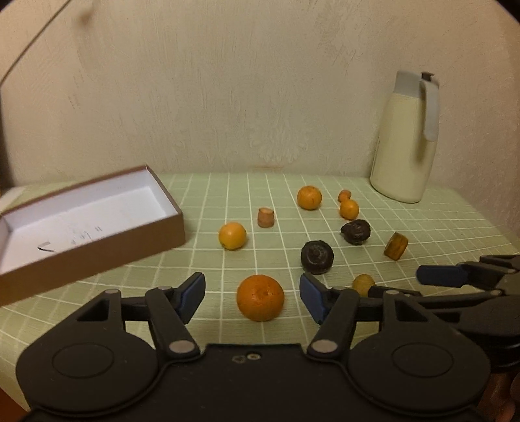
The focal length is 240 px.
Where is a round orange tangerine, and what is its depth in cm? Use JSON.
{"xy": [259, 295], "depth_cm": 20.0}
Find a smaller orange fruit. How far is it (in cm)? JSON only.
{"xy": [309, 195], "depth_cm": 37.7}
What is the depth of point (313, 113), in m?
0.474
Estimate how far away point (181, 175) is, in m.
0.491
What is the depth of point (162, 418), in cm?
3.4
